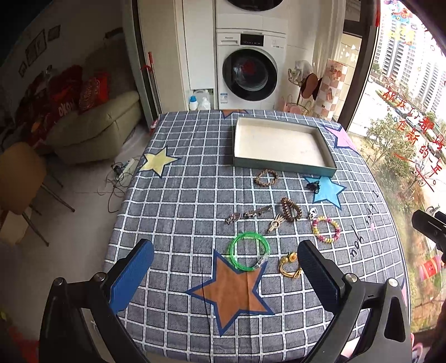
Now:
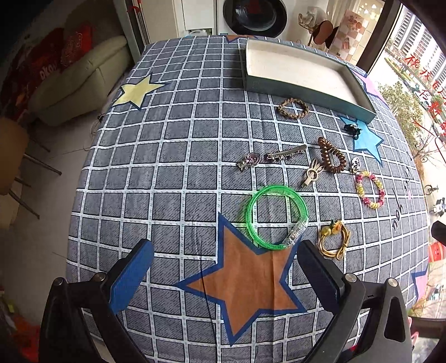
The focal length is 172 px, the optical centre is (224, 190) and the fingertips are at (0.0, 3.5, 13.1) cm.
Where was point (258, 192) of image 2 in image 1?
[238, 237]
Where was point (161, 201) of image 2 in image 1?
[178, 241]
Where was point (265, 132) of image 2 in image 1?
[245, 198]
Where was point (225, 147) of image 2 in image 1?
[219, 209]
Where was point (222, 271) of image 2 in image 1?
[215, 283]
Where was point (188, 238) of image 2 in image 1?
[194, 263]
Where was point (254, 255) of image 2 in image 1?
[235, 274]
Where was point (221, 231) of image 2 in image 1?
[215, 260]
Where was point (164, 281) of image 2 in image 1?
[178, 289]
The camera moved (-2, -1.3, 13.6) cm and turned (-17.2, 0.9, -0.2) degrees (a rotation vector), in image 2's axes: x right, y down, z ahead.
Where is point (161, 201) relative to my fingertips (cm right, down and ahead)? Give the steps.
Match in image 1: (178, 241)
Lens distortion: too large to triangulate
Estimated depth ≈ 20.2 cm
Right of the camera ≈ -7.8 cm
Down from the camera ≈ 1.3 cm
Offset = (right, down, depth) − fingertips = (-7.8, 1.3, 20.2) − (0.0, 3.5, 13.1) = (-7.8, -2.2, 7.1) cm
Is that point where the fingertips would close? no
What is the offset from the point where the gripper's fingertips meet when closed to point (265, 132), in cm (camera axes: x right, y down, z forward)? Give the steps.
Match in image 1: (245, 198)
Lens distortion: too large to triangulate
Estimated depth ≈ 23.7 cm
Right of the camera ≈ 6.0 cm
Down from the camera ≈ -8.5 cm
Offset = (right, down, depth) − fingertips = (6.0, -8.5, 23.7) − (0.0, 3.5, 13.1) = (6.0, -12.0, 10.6) cm
Is that point where the fingertips would close? no
